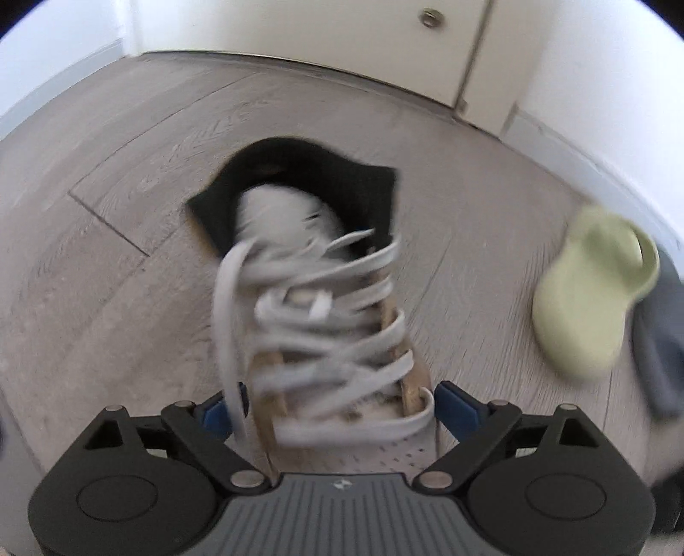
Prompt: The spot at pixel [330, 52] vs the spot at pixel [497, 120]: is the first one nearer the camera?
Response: No.

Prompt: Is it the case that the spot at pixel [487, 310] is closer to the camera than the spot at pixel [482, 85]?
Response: Yes.

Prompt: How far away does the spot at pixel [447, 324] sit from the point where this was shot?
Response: ~22.7 centimeters.

